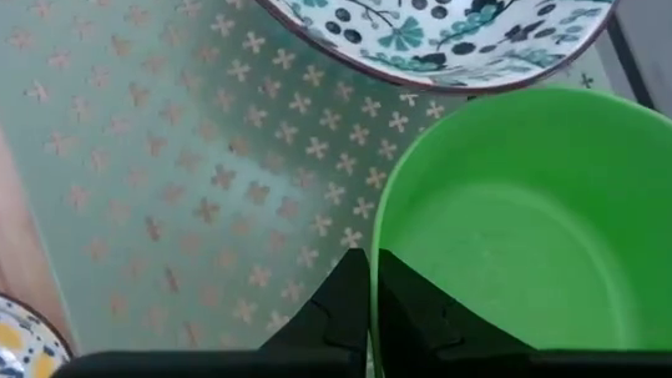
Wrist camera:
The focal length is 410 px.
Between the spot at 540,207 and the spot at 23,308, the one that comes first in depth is the spot at 540,207.
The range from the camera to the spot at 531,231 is 13.5cm.
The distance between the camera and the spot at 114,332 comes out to 11.1cm.
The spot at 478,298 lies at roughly 13.0cm from the camera.
